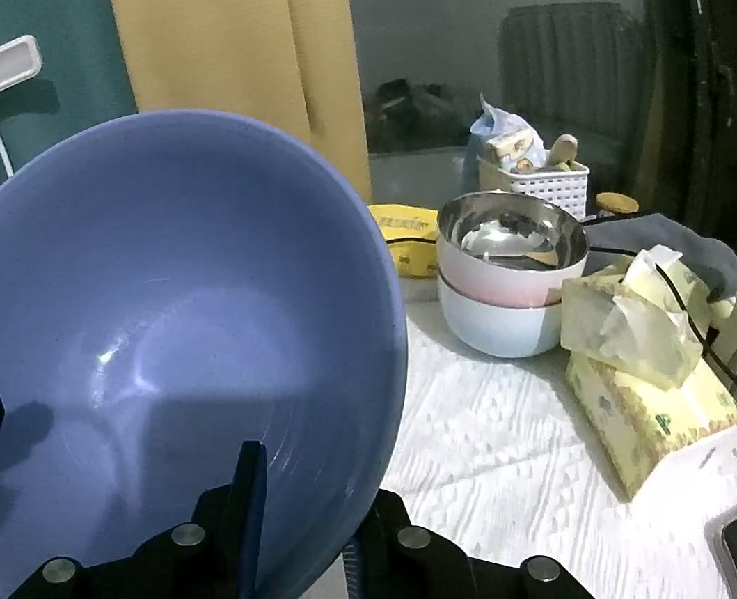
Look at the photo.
What's the camera's distance to the blue bowl at (164, 317) (centimetres)? Answer: Approx. 16.3 cm
Say the depth of the spot at pixel (95, 76). [centimetres] Answer: Approx. 35.3 cm
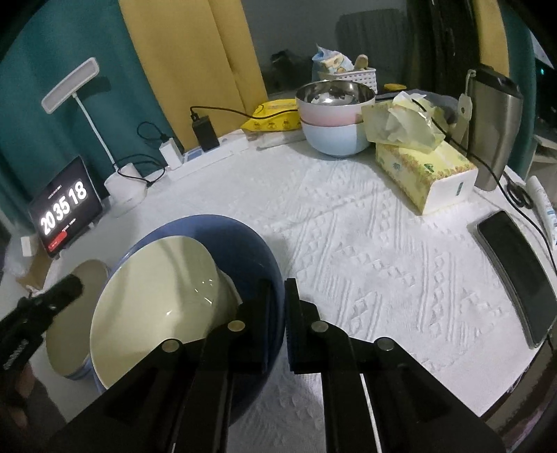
What's the camera's distance to the tissue box at (425, 171) (centimetres)? Answer: Approx. 17.3 cm
Say the depth of the white lamp at (122, 188). [centimetres] Answer: Approx. 39.1 cm
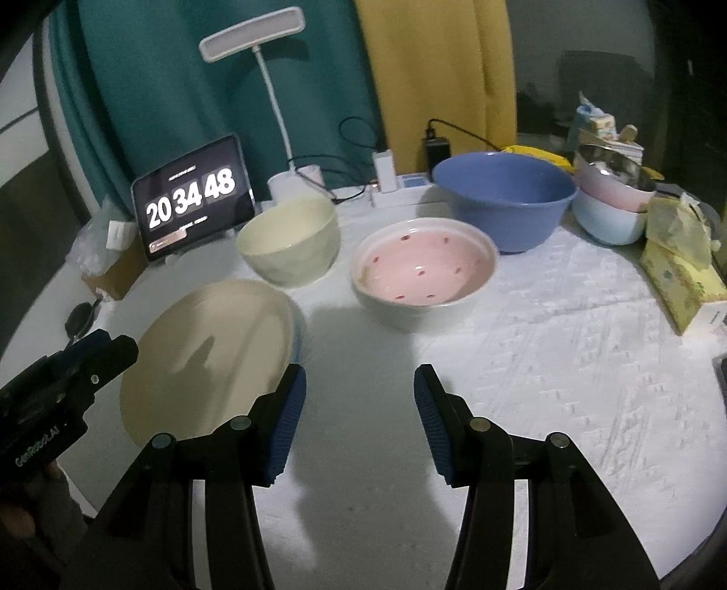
What's the camera's distance to the spot at pixel (381, 304) (centimetres)? Answer: Approx. 19.1 cm
Say the depth of the cream bowl at (291, 248). [centimetres] Answer: Approx. 25.2 cm
